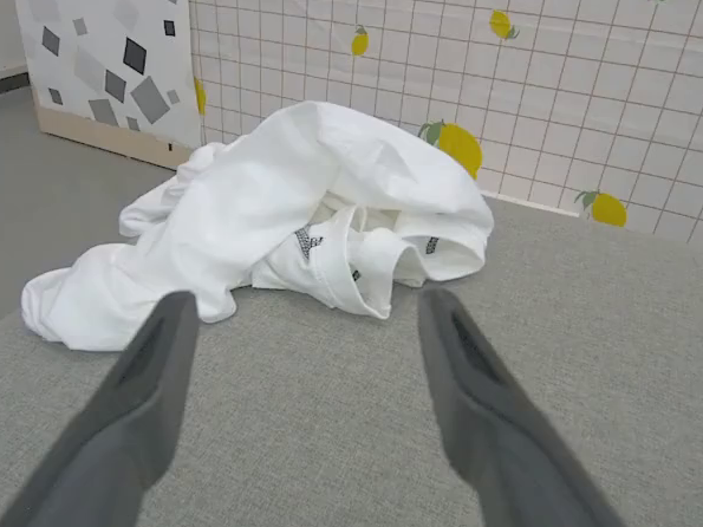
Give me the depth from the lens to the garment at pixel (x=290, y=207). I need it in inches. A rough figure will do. About 14 inches.
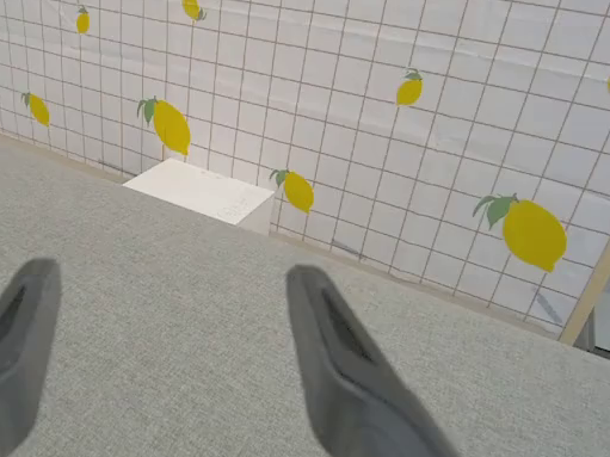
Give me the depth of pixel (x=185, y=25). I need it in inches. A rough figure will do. About 37 inches.
